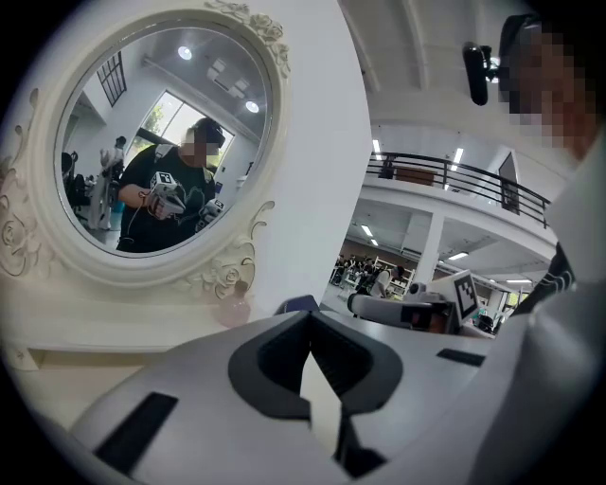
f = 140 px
Does pixel (391, 195) sit beyond the 6 m mark from the camera?
no
Quick one: pixel (425, 208) nearer the lens than pixel (417, 288)?
no
How far away does pixel (418, 177) sit from the point where this was shot? Round it. Reply in plain English.
The camera is 2.89 m from pixel (418, 177).
What's the distance to pixel (217, 172) from the camera position? Round it. Reply in plain English.
Depth: 0.29 m.
please estimate depth for pixel (229, 285)
Round it. Reply in plain English.
I'd say 0.34 m.
